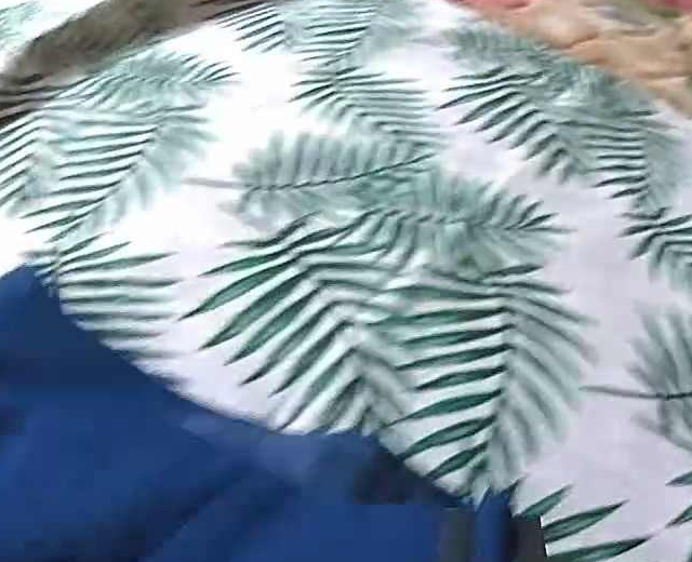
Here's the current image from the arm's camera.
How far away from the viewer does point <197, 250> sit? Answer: 28.9 cm
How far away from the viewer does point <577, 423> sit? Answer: 23.7 cm
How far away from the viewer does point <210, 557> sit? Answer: 16.6 cm
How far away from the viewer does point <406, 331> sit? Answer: 26.5 cm
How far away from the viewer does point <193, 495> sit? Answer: 18.0 cm
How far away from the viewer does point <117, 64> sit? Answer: 39.3 cm
